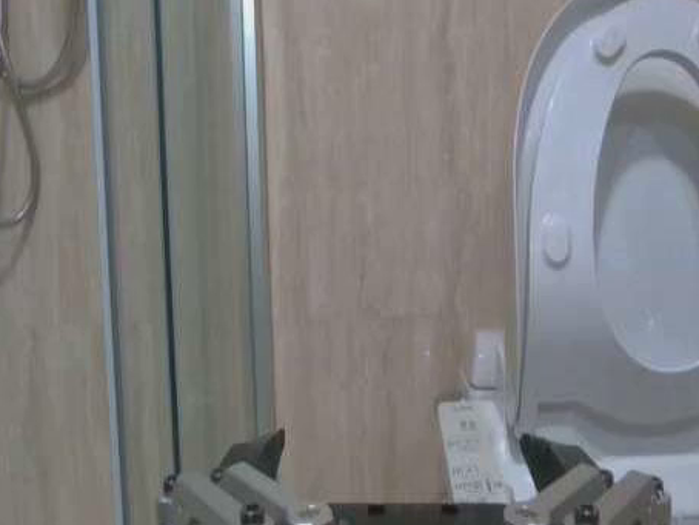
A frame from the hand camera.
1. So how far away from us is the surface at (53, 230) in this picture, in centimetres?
Maybe 99.7 cm.
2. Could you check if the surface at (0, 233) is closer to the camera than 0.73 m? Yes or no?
No.
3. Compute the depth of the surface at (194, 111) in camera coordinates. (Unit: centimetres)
It's about 77.8 cm away.
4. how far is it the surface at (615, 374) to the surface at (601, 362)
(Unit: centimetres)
They're about 2.1 cm apart.
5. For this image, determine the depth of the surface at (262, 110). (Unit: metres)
About 0.981 m from the camera.
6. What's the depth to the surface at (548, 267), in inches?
The camera is 23.2 in from the surface at (548, 267).
